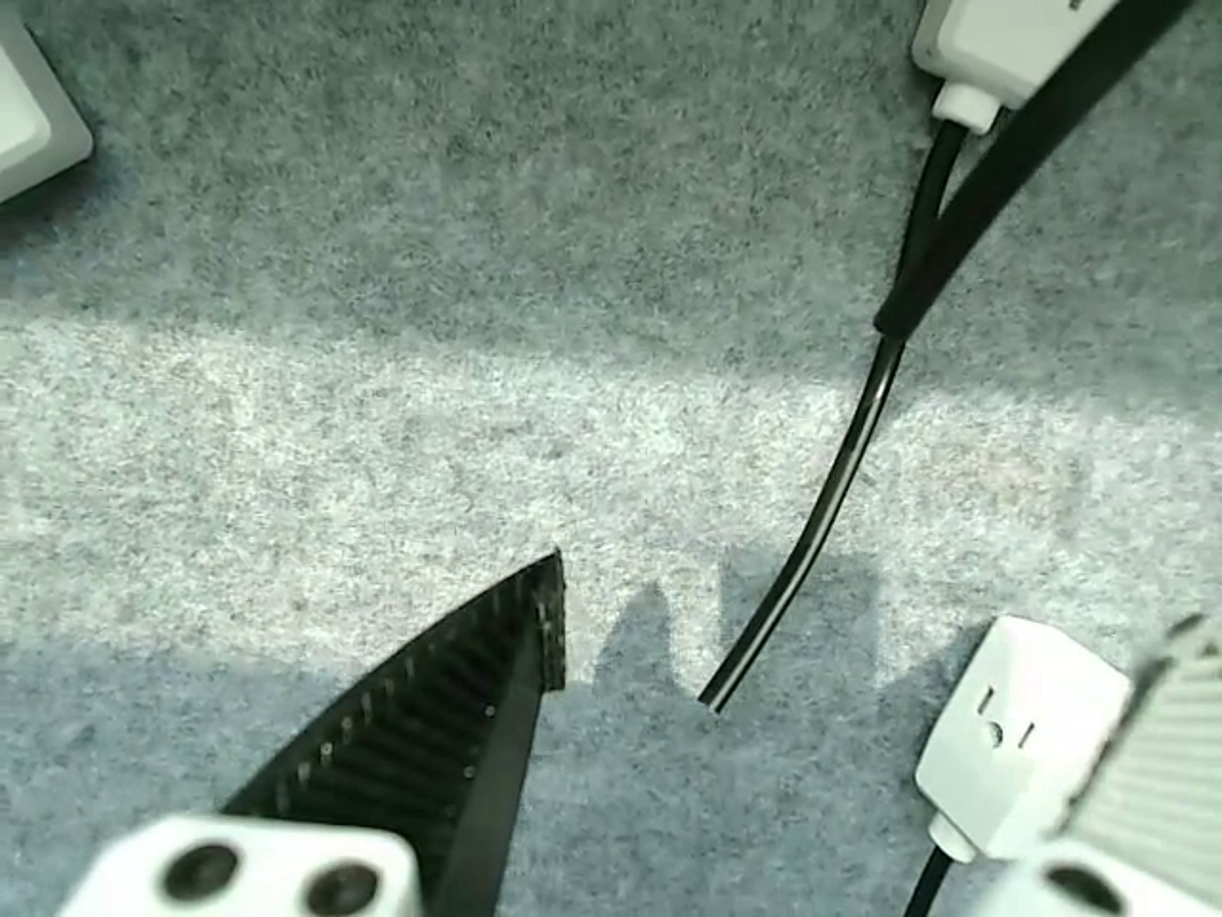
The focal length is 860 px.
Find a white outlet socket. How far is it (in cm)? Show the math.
Location: (1012, 736)
Endpoints: (950, 852), (1072, 640)
Size in pixels = sqrt((1072 - 950)**2 + (852 - 640)**2) = 245 px
Physical size ~ 5.8 cm
Depth = focal length * physical size / size in pixels = 860 * 5.8 / 245 = 20.4 cm
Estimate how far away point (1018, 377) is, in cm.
18.9
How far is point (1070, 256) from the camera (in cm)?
18.2
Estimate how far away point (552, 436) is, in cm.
19.0
